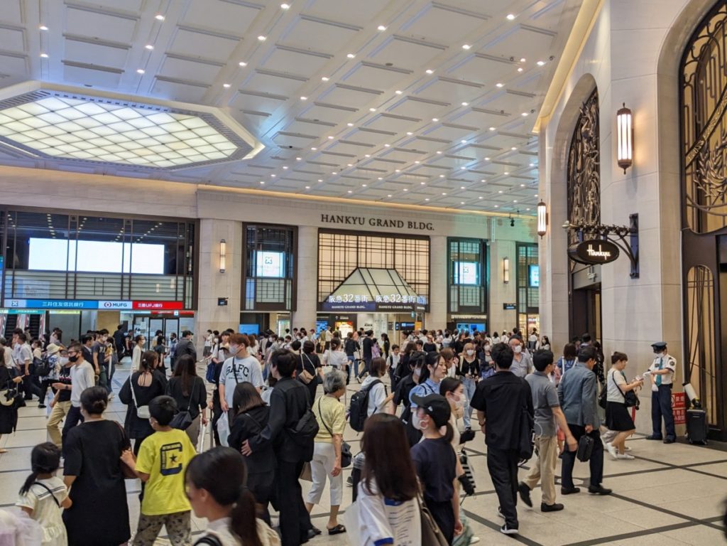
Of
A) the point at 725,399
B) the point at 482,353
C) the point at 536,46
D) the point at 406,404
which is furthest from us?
the point at 482,353

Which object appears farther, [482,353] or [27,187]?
[27,187]

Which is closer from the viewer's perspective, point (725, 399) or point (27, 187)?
point (725, 399)

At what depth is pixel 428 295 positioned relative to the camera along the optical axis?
33.5 m

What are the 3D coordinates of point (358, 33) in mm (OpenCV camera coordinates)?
(-98, -5108, 12797)

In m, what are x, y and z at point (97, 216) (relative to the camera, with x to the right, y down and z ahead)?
(-11.72, -2.49, 26.45)

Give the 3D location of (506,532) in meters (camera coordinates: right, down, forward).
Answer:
(1.22, 2.22, 5.12)

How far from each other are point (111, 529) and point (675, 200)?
9.19m

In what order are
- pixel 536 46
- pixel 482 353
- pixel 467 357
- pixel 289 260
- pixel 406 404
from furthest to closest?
pixel 289 260
pixel 482 353
pixel 536 46
pixel 467 357
pixel 406 404

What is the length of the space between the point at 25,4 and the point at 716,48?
12.1 m

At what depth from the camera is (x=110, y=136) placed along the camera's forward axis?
1955 centimetres

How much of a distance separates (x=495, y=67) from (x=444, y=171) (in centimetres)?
1014

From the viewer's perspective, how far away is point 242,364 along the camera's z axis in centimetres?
692

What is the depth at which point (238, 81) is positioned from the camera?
15.3 m

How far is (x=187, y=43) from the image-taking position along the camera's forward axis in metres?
13.1

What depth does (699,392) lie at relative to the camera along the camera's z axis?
9.40 m

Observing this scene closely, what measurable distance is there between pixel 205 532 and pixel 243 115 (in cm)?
1708

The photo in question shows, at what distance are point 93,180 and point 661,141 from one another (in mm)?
23463

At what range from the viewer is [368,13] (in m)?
11.9

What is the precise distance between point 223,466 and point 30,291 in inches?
1053

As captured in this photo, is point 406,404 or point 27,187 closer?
point 406,404

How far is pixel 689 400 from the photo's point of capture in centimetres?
909

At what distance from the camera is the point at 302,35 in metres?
12.8
